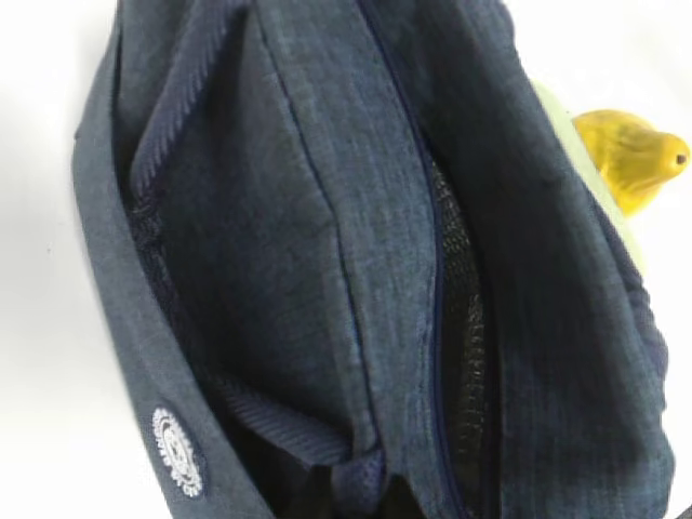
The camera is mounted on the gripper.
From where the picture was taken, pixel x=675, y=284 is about 0.39 metres away.
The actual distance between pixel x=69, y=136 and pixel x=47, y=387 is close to 0.13 metres.
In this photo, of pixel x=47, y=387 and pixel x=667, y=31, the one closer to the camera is pixel x=47, y=387.
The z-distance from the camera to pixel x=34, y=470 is 0.26 metres.
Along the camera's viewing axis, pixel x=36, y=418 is 0.27 metres out.
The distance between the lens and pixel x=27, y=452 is 0.27 metres.
